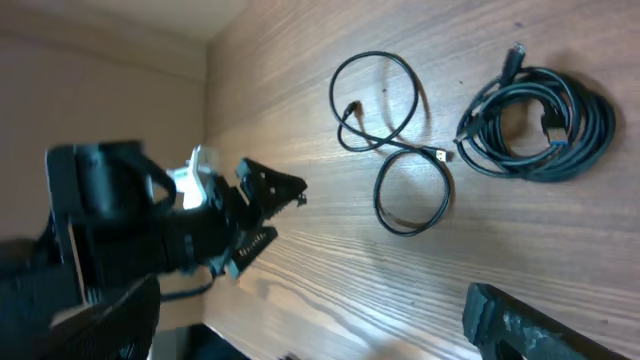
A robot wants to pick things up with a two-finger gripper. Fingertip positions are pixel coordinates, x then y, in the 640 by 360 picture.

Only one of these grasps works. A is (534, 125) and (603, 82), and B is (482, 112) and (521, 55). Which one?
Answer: A

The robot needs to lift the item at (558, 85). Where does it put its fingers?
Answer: [[535, 138], [583, 73]]

